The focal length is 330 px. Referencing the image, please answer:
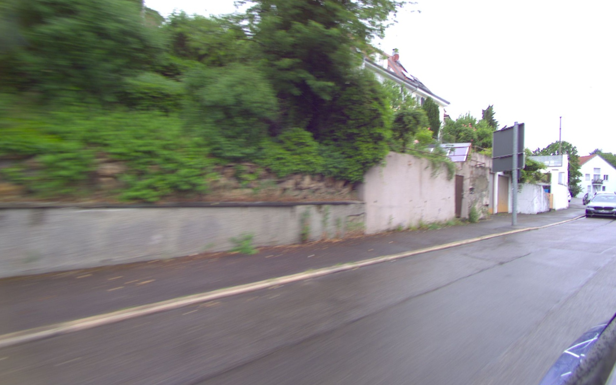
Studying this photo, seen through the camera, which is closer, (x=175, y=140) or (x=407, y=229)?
(x=175, y=140)

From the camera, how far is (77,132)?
5460 millimetres

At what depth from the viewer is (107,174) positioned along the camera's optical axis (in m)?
5.98

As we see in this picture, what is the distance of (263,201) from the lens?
7.89 metres

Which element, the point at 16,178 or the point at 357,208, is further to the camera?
the point at 357,208

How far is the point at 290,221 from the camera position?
8.32 m

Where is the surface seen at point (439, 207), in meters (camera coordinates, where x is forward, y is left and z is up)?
(13.36, -5.22, -0.57)

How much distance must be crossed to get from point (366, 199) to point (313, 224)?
2.34 metres

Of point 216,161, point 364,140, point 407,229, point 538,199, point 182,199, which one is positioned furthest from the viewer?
point 538,199

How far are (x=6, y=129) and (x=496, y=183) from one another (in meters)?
21.7

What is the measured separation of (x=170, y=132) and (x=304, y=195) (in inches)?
152

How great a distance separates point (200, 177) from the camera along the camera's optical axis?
7.11 m

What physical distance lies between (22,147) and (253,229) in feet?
13.9

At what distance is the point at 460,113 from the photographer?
37.7m

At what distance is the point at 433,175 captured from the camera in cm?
1301

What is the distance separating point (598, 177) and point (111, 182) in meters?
104

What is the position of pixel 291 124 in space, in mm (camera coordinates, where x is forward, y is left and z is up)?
(10858, 519, 2147)

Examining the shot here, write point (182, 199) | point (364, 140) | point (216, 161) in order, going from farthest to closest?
point (364, 140) → point (216, 161) → point (182, 199)

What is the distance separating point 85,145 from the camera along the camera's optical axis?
18.9ft

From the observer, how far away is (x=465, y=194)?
50.0 ft

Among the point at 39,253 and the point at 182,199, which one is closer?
the point at 39,253

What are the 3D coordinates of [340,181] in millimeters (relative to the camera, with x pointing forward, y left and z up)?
(10104, -968, 338)

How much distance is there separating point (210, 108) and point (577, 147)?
91726 millimetres
